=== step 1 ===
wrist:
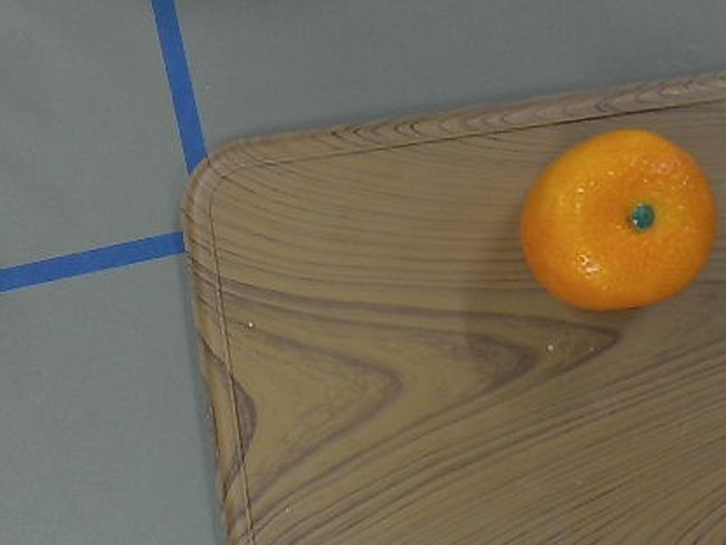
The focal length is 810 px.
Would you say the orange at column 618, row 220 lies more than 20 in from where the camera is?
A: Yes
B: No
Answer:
B
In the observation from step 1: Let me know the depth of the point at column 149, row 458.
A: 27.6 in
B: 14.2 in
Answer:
B
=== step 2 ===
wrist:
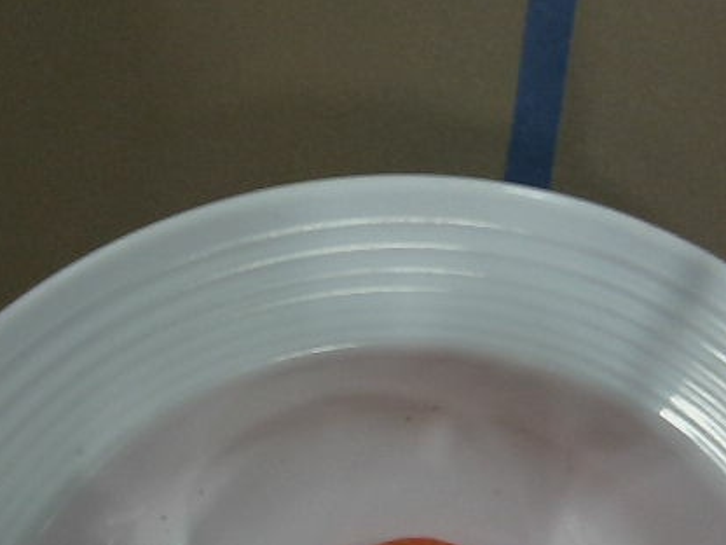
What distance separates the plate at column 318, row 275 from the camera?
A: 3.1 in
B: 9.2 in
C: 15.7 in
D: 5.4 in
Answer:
D
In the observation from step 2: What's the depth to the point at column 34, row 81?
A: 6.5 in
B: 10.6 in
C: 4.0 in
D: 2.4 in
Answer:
A
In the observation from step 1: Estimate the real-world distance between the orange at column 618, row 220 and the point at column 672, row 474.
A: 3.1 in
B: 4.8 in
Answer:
B
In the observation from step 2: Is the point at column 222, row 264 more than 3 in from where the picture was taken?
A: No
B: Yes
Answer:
B
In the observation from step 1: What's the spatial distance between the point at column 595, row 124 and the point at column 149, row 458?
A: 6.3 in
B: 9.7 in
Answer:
B
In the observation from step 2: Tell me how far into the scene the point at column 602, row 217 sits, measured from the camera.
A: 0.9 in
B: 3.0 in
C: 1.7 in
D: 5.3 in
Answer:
D
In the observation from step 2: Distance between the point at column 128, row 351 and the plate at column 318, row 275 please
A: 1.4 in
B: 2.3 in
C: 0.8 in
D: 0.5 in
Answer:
A
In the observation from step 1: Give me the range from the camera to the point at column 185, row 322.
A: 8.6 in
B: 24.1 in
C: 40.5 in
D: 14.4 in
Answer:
D
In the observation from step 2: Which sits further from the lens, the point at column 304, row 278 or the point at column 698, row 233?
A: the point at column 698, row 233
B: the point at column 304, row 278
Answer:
A
